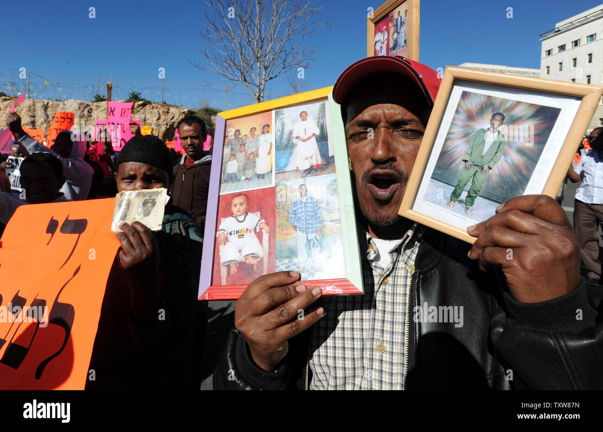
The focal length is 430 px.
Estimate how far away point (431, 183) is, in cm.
86.3
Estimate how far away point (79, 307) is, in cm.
96.7
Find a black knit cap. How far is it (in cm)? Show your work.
Pixel: (146, 152)
Edge pixels: (122, 148), (171, 157)
Size in pixels = sqrt((171 - 122)^2 + (157 - 148)^2) = 50 px
True size ≈ 17.6 cm
Depth = focal length * true size / size in pixels = 430 * 17.6 / 50 = 151.4 cm
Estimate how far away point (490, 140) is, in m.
0.831
